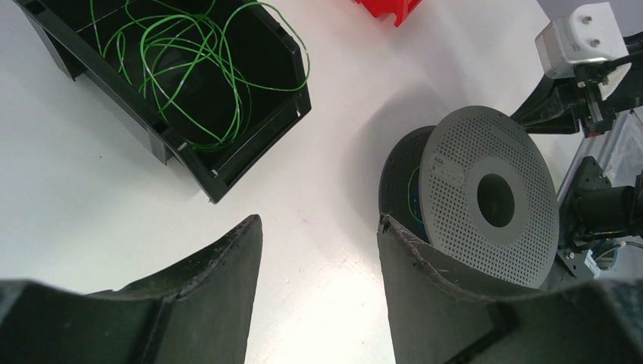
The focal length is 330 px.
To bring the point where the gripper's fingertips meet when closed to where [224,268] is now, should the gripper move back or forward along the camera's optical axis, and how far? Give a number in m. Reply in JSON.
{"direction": "back", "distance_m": 0.059}

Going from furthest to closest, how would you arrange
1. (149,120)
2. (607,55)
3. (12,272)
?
(607,55)
(12,272)
(149,120)

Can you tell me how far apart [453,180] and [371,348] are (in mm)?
179

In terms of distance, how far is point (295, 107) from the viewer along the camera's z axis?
278mm

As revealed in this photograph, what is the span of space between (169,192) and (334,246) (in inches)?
6.08

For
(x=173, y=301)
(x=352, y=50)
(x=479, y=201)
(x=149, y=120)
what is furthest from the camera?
(x=352, y=50)

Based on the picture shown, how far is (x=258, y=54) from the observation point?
264 millimetres

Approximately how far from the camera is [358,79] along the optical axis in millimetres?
362

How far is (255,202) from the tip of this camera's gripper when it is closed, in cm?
15.3

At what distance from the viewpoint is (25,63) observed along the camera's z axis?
237mm

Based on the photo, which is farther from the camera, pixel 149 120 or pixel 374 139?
pixel 374 139

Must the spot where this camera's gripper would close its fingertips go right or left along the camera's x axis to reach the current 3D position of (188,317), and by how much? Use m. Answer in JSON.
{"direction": "left", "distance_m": 0.026}

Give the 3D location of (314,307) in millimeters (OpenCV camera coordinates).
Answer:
(-8, 113, 297)

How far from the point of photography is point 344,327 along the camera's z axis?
0.30 metres

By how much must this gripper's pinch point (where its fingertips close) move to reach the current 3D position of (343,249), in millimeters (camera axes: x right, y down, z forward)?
(22, 47, 170)

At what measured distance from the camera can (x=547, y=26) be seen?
0.25m

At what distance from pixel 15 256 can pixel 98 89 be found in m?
0.13

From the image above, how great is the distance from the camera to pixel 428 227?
0.28 m

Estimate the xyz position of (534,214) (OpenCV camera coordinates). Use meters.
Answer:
(0.226, 0.033, 0.346)

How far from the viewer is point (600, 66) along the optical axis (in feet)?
0.81

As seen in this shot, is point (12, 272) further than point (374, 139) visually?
No

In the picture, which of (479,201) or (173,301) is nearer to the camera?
(173,301)

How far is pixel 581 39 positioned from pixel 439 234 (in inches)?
7.16

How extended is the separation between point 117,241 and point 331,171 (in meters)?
0.19

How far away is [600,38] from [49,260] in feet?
1.40

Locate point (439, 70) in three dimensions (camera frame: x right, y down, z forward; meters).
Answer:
(0.150, -0.145, 0.420)

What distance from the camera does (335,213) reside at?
1.056 feet
